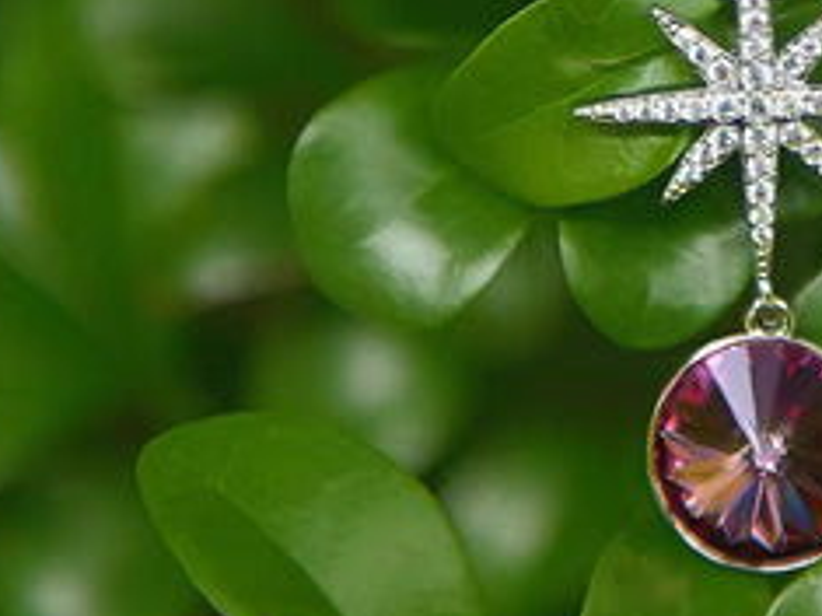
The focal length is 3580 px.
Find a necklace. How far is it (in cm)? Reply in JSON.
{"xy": [750, 103], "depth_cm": 20.3}
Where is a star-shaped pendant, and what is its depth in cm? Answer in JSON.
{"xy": [757, 103], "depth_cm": 20.3}
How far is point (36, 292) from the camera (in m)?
0.219
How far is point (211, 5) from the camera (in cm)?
23.1
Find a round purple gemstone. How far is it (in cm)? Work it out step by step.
Location: (767, 453)
Edge pixels: (722, 341), (809, 561)
Span in pixels = √((809 - 722)² + (561 - 341)²) = 237 px
True span ≈ 1.3 cm
Depth = focal length · true span / span in pixels = 3580 · 1.3 / 237 = 19.6 cm
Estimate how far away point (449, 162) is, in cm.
19.6
